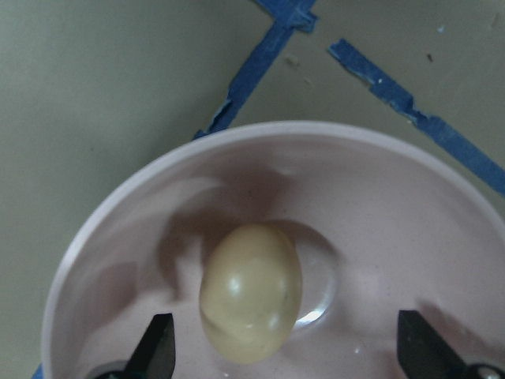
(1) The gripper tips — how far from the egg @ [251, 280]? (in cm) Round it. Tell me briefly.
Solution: Distance from the claw tips to the egg @ [251, 280] is estimated at 3 centimetres.
